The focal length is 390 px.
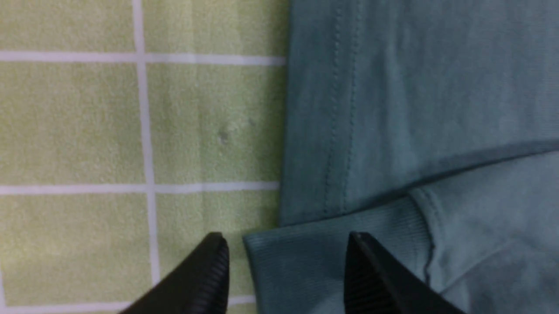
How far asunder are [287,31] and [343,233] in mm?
68

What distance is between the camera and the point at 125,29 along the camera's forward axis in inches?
4.60

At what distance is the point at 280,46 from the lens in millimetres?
124

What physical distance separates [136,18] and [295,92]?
0.05 metres

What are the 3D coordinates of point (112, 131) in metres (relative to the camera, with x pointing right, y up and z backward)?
(-0.051, 0.009, -0.120)

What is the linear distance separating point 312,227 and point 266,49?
0.06 meters

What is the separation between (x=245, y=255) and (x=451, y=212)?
7.2 centimetres

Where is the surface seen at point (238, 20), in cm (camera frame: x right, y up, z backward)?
(-1.3, 4.3, -12.1)

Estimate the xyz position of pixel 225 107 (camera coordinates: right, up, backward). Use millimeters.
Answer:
(-18, 17, -124)

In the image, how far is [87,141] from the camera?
0.392 ft

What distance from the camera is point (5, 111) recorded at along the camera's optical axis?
116 millimetres

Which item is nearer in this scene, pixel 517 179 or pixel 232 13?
pixel 232 13

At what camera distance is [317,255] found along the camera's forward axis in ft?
0.43

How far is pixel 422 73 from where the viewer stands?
5.14 inches

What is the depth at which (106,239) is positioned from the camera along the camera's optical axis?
0.12m

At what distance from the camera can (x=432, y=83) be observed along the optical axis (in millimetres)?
132

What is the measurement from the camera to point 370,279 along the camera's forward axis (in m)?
0.09

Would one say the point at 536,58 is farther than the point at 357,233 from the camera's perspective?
Yes

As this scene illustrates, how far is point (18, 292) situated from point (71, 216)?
30 millimetres
